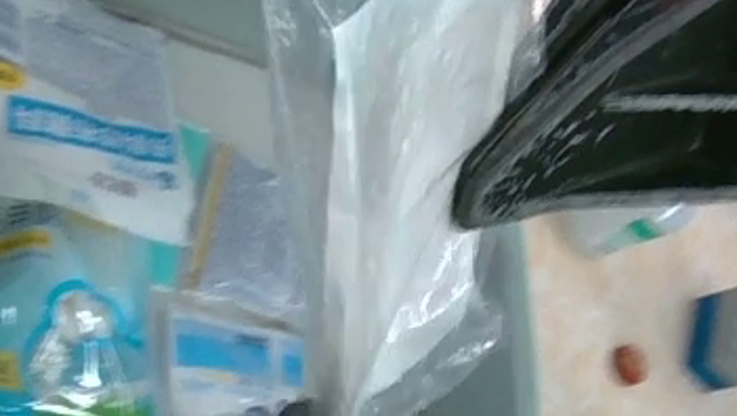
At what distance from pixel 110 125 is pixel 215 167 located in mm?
64

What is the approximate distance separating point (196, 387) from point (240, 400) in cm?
2.0

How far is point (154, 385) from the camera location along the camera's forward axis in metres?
0.351

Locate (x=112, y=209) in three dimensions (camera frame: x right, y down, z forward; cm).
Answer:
(-9.6, 0.1, 33.8)

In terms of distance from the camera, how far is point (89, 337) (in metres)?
0.331

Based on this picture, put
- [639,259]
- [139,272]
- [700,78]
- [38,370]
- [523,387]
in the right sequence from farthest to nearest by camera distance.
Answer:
1. [639,259]
2. [523,387]
3. [139,272]
4. [38,370]
5. [700,78]

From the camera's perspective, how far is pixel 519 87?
18.1 centimetres

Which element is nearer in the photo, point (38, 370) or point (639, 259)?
point (38, 370)

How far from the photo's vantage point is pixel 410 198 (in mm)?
165

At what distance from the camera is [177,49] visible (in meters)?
0.430

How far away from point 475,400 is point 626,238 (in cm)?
21.8

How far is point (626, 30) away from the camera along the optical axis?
17.8 centimetres

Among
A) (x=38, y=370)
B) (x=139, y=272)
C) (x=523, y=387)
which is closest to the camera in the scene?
(x=38, y=370)

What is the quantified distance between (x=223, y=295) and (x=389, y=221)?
242 millimetres

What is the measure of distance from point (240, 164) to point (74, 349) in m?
0.127

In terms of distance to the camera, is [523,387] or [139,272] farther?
[523,387]

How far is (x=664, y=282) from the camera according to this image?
25.38 inches

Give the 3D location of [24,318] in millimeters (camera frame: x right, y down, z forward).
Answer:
(-121, 39, 314)

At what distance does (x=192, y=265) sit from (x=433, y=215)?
0.233m

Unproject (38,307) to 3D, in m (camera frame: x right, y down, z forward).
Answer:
(-0.117, 0.036, 0.318)

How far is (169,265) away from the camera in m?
0.381

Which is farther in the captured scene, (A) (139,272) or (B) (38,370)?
(A) (139,272)

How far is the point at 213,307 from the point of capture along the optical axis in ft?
1.265
